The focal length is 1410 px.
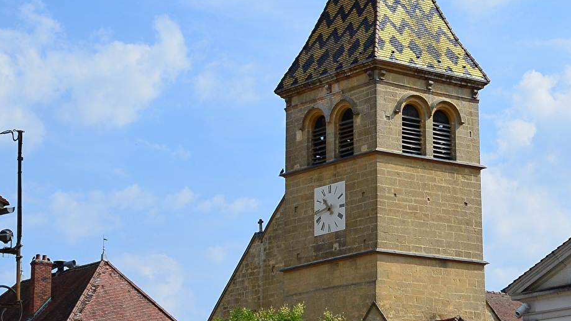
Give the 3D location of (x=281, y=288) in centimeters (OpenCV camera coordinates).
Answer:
(-10, 359, 3973)

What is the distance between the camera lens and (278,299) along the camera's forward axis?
39.8 meters

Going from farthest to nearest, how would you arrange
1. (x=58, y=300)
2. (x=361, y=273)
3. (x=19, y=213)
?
1. (x=58, y=300)
2. (x=361, y=273)
3. (x=19, y=213)

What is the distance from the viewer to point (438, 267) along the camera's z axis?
36659 millimetres

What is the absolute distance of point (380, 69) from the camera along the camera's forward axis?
3712 centimetres

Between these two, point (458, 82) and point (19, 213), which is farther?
point (458, 82)

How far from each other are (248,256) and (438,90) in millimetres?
7693

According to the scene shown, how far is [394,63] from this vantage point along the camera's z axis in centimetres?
3723

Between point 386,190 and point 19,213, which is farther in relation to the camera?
point 386,190

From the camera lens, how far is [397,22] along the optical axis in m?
38.4

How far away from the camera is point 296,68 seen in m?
40.1

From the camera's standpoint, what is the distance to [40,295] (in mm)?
49617

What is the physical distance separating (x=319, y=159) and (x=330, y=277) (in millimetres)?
3656

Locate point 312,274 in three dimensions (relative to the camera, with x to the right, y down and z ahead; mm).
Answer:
(718, 3056, 37770)

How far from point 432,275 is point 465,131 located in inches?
172

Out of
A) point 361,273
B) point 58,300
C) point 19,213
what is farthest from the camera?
point 58,300

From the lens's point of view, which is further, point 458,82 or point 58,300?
point 58,300

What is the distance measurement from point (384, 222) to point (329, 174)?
2592 mm

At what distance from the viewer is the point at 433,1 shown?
132ft

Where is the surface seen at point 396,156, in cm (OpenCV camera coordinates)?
(292, -11, 3705)

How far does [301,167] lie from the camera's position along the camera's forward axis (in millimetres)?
39101

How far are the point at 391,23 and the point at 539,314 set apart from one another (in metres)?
15.4

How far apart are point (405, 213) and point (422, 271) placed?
1.59 meters
